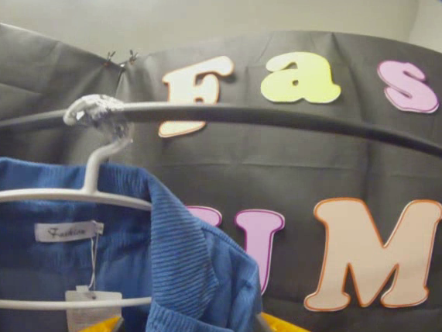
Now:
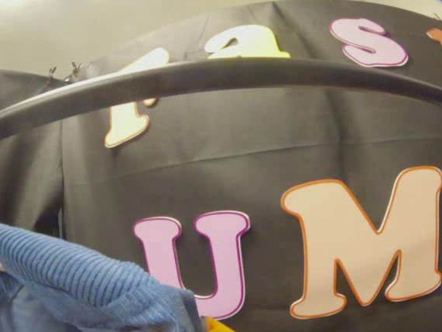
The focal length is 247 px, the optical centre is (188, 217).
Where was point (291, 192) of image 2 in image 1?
[323, 204]
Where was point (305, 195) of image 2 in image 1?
[333, 207]
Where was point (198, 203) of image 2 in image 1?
[241, 200]
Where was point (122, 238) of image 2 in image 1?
hidden
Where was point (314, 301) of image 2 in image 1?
[325, 296]
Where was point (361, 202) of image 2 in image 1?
[375, 221]
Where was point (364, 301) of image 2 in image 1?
[364, 303]
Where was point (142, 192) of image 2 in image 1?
[189, 183]
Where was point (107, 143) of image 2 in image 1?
[162, 132]
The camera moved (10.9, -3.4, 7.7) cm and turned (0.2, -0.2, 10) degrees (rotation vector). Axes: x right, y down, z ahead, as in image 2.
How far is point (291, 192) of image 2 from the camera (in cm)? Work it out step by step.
Match in image 1: (323, 204)
Lens distortion: too large to triangulate
Estimated depth ≈ 43.9 cm
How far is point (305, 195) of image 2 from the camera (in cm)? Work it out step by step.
Match in image 1: (333, 207)
Lens distortion: too large to triangulate
Estimated depth ≈ 42.6 cm
